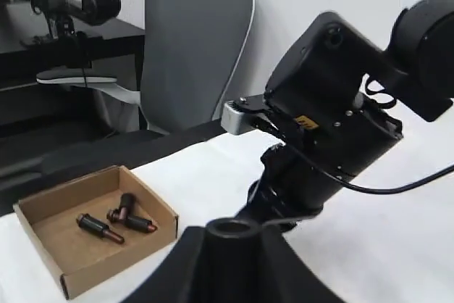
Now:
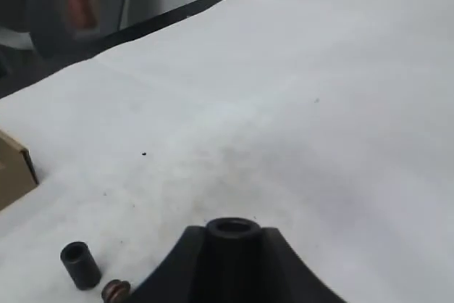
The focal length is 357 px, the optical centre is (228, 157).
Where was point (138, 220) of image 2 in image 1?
hidden
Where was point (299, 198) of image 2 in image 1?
[354, 289]
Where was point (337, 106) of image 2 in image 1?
[390, 218]
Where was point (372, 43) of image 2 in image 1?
[426, 165]
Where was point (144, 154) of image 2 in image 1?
hidden
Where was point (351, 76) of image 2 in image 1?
[404, 193]
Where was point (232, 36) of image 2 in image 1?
hidden
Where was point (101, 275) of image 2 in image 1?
out of view
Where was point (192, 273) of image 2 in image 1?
on the gripper
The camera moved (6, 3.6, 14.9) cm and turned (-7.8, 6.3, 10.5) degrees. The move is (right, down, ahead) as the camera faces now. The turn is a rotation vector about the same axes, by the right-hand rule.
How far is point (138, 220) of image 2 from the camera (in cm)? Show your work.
Same point in image 1: hidden, so can't triangulate
Depth ~ 29.4 cm
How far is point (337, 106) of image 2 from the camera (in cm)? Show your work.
Same point in image 1: (390, 218)
Lens distortion: small
With the camera's turn undone = (390, 218) rotated by (7.8, -6.3, -10.5) degrees = (347, 142)
Parallax in y = 142 - 106 = 36 px
Pixels from centre = 142 - 157 = -15 px
Depth = (focal length * move down - pixels from centre * move ahead) / parallax = (357 * 3.6 - (-15) * 14.9) / 36 = (1285.2 - (-223.5)) / 36 = 1508.7 / 36 = 41.9 cm
